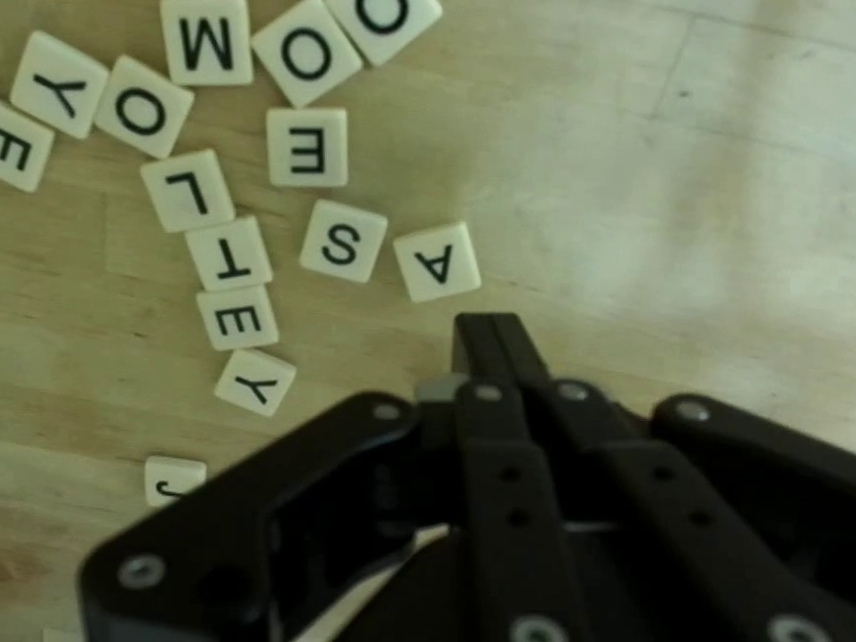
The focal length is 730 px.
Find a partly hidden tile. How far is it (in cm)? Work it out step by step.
Location: (146, 103)
Edge pixels: (105, 88), (183, 127)
Apparent size = √((183 - 105)² + (127 - 88)²) = 87 px
Actual size ≈ 1.9 cm
Depth = focal length · actual size / apparent size = 730 · 1.9 / 87 = 15.9 cm
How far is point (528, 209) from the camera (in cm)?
18.0
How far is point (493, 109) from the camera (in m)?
0.168
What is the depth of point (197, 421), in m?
0.222
